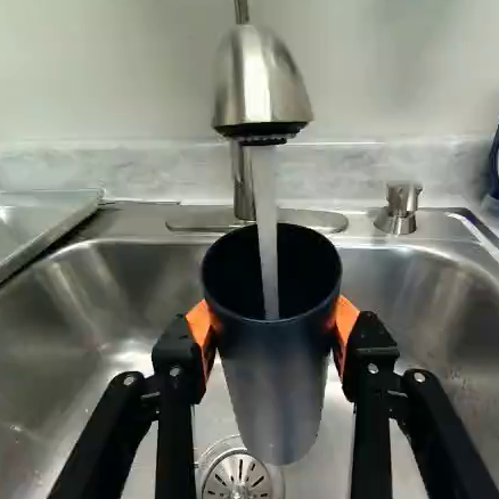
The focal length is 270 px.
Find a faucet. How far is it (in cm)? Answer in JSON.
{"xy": [261, 84], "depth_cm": 11.8}
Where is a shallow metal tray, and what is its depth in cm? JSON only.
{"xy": [0, 243], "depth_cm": 36.2}
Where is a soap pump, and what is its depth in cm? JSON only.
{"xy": [400, 207], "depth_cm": 33.8}
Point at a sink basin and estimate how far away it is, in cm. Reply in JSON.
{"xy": [123, 311], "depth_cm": 40.7}
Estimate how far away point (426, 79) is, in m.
0.36
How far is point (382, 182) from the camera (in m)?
0.41
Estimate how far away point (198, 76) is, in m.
0.38
